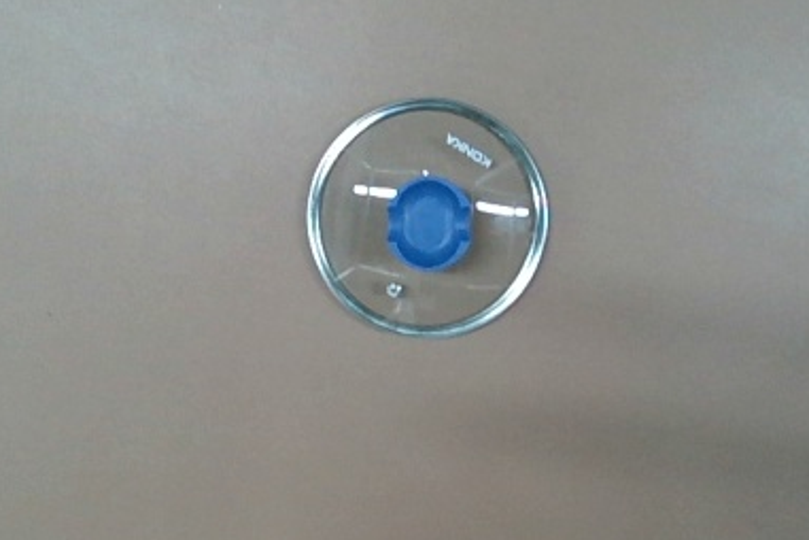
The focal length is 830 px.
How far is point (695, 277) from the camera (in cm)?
60.6
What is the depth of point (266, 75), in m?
0.58
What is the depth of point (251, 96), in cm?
58.6
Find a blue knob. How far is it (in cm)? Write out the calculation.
Pixel: (427, 211)
Opposite edges: (429, 177), (429, 271)
Span in the image = 271 - 177 = 94 px
Actual span: about 6.2 cm
Depth = focal length * actual span / span in the image = 830 * 6.2 / 94 = 54.7 cm
